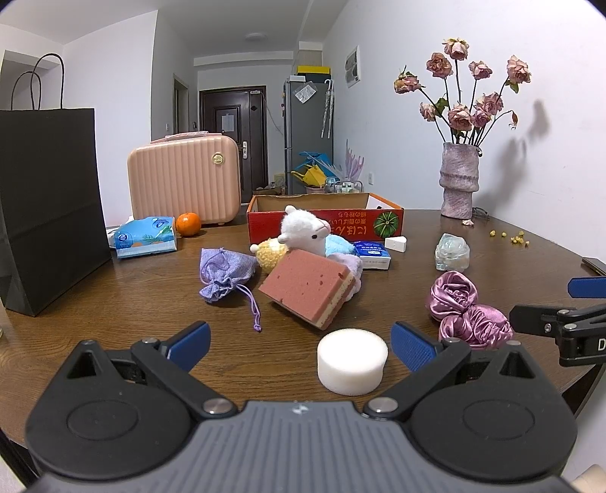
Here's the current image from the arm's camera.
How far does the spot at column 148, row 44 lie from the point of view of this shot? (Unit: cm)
I'd estimate 200.7 centimetres.

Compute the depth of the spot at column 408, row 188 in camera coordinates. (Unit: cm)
It's roughly 154.2 centimetres from the lens.

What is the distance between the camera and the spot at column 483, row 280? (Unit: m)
About 0.398 metres.

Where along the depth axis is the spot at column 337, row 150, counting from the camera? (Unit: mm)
It's roughly 3009 millimetres from the lens.

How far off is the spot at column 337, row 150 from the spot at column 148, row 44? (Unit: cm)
Approximately 243.4 centimetres.

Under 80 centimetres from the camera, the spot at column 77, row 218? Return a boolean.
True

